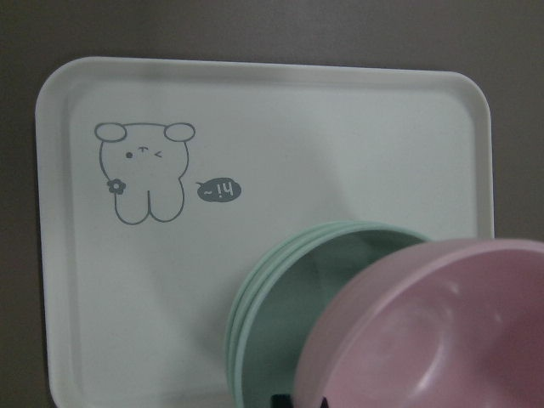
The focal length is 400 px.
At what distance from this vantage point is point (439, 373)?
0.21 metres

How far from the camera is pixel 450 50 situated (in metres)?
0.30

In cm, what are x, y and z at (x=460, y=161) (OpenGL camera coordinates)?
(14.4, 3.5, -30.4)

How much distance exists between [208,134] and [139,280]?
10.3 cm

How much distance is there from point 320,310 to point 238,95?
149 millimetres

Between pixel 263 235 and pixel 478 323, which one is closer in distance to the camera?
pixel 478 323

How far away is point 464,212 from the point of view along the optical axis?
30.6 centimetres

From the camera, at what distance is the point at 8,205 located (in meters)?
0.23

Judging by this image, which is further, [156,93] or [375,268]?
[156,93]

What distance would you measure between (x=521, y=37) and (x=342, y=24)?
6.26 inches

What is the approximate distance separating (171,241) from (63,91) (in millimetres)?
109

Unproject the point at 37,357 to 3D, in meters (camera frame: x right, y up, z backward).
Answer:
(-0.141, -0.091, -0.236)

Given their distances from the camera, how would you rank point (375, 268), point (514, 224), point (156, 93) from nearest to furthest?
point (375, 268), point (156, 93), point (514, 224)

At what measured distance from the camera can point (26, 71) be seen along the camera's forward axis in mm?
233

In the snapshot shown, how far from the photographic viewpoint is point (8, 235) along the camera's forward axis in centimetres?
23.2

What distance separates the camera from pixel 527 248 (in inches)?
6.45

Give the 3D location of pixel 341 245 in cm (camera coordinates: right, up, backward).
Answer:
(4.2, -2.4, -24.1)

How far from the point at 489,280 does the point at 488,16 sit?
0.24m

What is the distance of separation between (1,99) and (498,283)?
0.934ft

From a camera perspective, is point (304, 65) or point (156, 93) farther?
point (304, 65)

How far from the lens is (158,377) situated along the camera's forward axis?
25.1cm

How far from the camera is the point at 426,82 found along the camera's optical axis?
0.29 meters

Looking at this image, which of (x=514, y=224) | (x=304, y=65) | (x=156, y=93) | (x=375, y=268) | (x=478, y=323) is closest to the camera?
(x=375, y=268)
